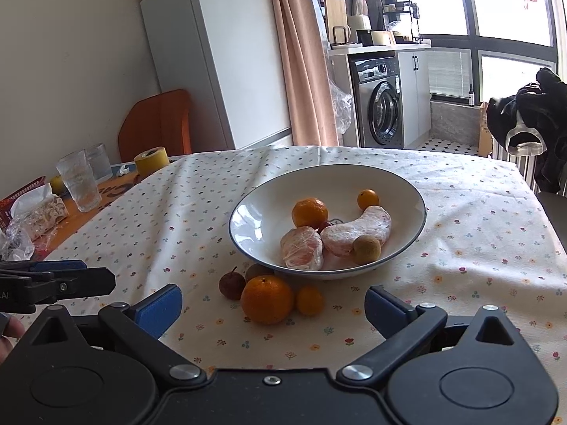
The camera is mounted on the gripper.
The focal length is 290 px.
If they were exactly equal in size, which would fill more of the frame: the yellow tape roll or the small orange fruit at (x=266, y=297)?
the small orange fruit
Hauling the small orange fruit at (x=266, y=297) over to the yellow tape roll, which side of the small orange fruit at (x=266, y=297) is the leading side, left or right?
left
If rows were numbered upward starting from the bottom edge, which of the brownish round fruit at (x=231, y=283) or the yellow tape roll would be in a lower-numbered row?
the brownish round fruit
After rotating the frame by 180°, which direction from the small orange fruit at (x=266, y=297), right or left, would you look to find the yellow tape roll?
right
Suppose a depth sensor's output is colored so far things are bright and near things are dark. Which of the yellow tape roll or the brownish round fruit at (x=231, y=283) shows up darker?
the brownish round fruit
